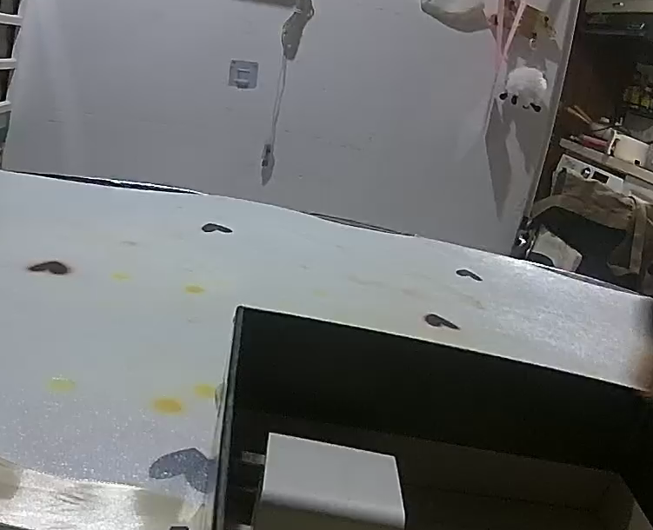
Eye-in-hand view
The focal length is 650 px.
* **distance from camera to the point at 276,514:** 20.3 centimetres
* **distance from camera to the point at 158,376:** 31.9 centimetres
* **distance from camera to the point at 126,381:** 30.5 centimetres
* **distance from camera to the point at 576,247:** 139.7 centimetres
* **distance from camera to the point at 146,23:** 124.4 centimetres
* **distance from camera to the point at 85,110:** 128.1 centimetres
